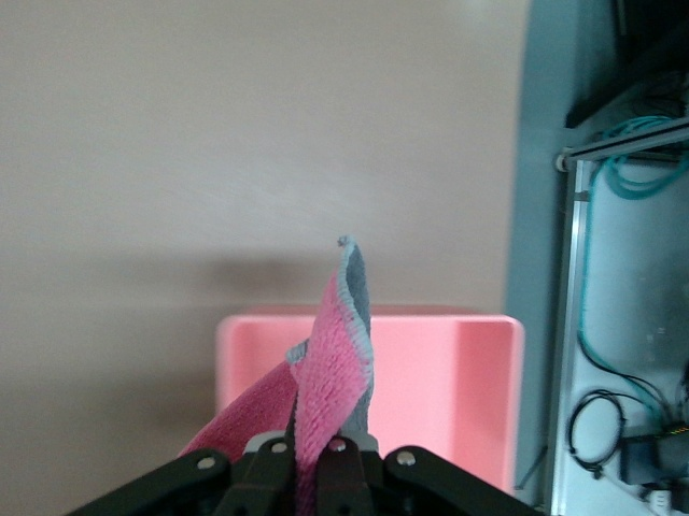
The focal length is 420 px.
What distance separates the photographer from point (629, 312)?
3.951 ft

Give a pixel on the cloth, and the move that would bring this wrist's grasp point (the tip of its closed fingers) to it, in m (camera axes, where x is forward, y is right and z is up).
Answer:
[335, 360], offset (-0.035, 0.007, 0.028)

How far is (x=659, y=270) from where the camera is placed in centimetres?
121.4

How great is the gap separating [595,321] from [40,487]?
1.287 meters

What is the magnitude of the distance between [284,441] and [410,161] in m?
0.353

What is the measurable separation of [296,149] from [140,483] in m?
0.345

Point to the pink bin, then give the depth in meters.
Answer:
(457,372), 0.444 meters

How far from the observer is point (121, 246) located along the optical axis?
15.12 inches

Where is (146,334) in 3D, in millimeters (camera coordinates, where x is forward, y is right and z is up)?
(393, -190, -71)

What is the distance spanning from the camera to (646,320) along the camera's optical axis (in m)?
1.213

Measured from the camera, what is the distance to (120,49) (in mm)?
373

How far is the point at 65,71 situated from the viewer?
36.6cm

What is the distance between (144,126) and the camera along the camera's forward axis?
0.381m

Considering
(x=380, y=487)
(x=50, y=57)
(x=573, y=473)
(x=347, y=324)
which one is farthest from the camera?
(x=573, y=473)

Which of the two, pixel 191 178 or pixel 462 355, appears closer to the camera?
pixel 191 178

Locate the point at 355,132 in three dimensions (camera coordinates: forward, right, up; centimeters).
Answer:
(41.5, 0.9, 12.7)

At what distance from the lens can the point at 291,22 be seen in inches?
15.61

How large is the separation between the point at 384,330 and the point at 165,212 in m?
0.244

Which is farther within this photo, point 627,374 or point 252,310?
point 627,374
